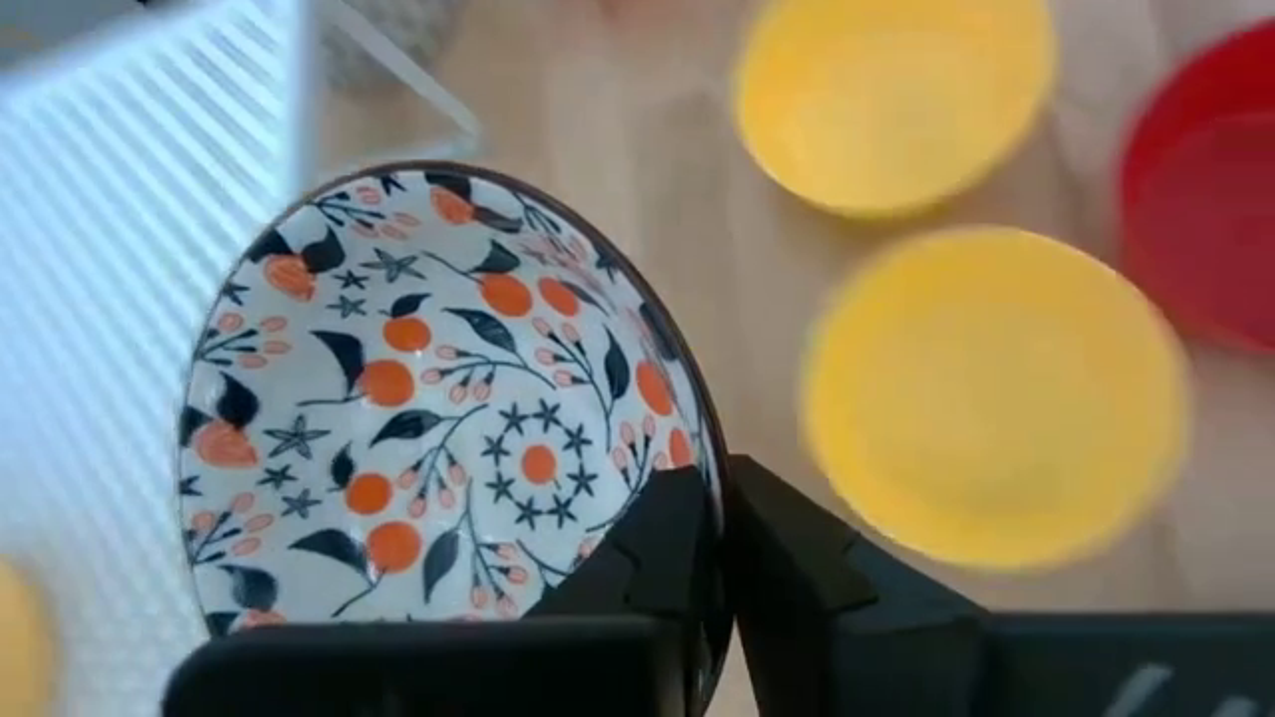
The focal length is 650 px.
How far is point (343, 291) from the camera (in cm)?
14.6
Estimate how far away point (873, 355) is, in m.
0.271
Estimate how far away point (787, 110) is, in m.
0.302
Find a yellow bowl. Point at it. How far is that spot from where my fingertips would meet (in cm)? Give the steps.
Where the fingertips would meet: at (702, 478), depth ≈ 11.0 cm
Yellow bowl: at (993, 391), depth ≈ 26.3 cm
Ahead = object depth - fingertip depth = 26.3 - 11.0 = 15.3 cm
Right of the fingertips ≈ 13.3 cm
Down from the fingertips ≈ -0.8 cm
Total distance = √(ahead² + right² + down²) = √(15.3² + 13.3² + (-0.8)²) = 20.3 cm
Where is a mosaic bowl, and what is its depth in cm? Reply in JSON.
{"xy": [449, 399], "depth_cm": 15.6}
